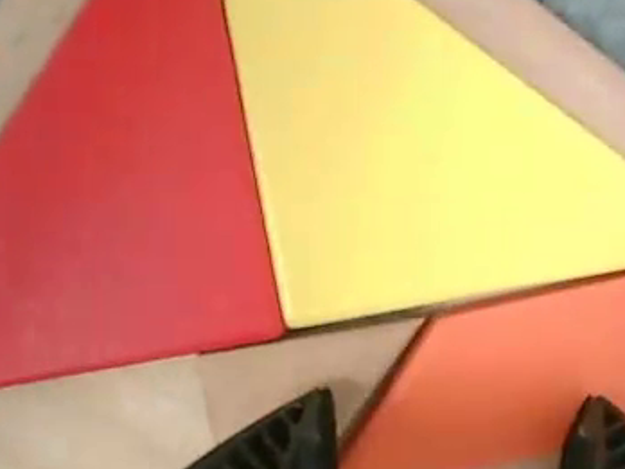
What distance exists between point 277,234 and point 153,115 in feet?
0.085

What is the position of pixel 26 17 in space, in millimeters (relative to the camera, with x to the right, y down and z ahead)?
(-42, -32, 127)

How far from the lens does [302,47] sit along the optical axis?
12.6 centimetres

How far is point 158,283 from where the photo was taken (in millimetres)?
129

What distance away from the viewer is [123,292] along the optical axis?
129mm

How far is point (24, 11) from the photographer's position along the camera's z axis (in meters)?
0.127

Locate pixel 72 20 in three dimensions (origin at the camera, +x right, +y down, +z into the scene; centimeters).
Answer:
(-3.5, -3.2, 12.7)

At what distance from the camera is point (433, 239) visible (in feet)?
0.419

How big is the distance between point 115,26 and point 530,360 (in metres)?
0.082

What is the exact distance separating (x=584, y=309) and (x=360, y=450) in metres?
0.043

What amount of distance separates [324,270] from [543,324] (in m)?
0.036

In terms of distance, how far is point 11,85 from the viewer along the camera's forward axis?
0.420ft

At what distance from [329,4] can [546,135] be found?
0.039 m

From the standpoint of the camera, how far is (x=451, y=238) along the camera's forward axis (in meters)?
0.127

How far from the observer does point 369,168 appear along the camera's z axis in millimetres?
127

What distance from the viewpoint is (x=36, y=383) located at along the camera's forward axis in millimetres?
136

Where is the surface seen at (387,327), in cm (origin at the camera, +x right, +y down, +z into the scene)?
(1.2, 1.5, 13.1)
